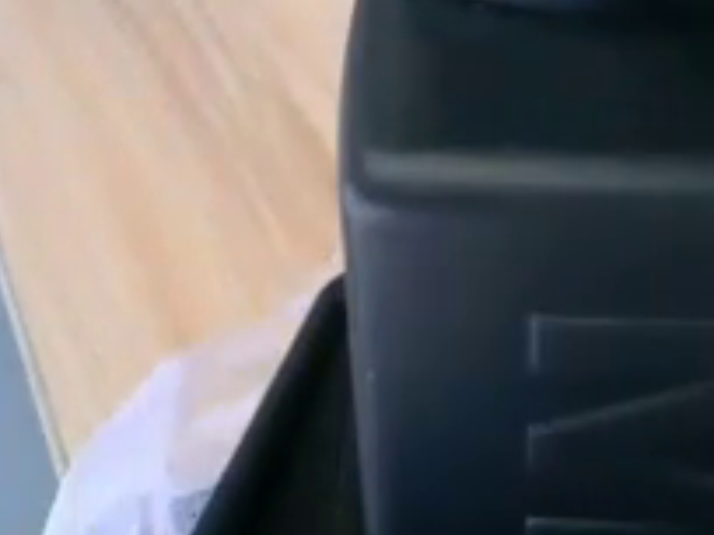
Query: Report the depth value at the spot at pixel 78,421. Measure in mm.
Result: Roughly 406 mm.
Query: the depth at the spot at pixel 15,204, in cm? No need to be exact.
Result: Roughly 53 cm.
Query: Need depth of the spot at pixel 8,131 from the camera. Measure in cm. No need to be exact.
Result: Roughly 58 cm.
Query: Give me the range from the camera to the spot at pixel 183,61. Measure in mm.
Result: Roughly 531 mm.
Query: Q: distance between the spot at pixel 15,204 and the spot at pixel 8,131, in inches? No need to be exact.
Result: Roughly 3 in.
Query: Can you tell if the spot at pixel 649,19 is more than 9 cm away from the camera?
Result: No.
